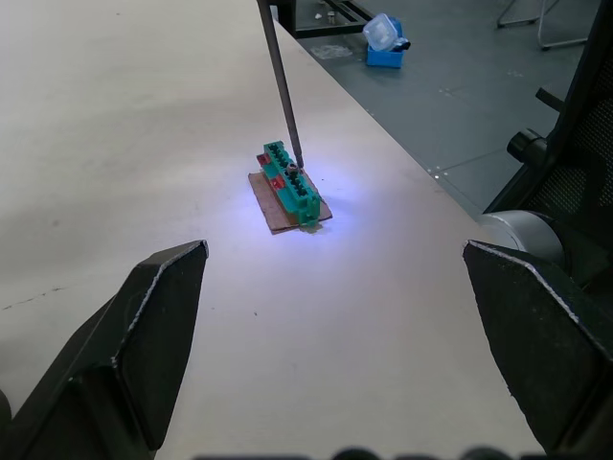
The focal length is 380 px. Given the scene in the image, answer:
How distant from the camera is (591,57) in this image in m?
0.366

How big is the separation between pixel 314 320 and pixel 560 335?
8.7 centimetres

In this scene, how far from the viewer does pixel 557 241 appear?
0.963 feet

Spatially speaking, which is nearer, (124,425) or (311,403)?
(124,425)

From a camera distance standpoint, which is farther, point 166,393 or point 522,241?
point 522,241

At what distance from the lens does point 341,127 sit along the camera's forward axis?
22.6cm

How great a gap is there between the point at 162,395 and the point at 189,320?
0.062 feet

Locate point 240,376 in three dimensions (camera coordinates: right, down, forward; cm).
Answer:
(-2.2, 5.0, 12.7)

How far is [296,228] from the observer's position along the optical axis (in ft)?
0.565

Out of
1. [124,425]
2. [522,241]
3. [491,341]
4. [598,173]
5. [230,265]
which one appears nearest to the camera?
[124,425]

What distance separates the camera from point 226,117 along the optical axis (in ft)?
0.774

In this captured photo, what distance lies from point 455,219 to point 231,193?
0.108m

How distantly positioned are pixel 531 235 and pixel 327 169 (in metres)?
0.196

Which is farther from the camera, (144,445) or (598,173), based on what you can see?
(598,173)

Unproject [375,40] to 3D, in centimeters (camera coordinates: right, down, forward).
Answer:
(28.5, -76.7, 153.4)

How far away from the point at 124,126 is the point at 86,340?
20.2 centimetres

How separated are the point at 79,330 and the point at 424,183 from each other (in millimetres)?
166

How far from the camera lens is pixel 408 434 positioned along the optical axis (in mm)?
114

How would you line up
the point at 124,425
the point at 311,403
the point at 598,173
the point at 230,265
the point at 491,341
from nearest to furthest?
the point at 124,425 < the point at 491,341 < the point at 311,403 < the point at 230,265 < the point at 598,173

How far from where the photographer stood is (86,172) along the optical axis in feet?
0.660

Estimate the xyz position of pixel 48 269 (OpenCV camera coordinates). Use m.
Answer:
(-0.109, 0.017, 0.158)

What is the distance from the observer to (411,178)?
193mm

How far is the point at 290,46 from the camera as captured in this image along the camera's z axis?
308 millimetres
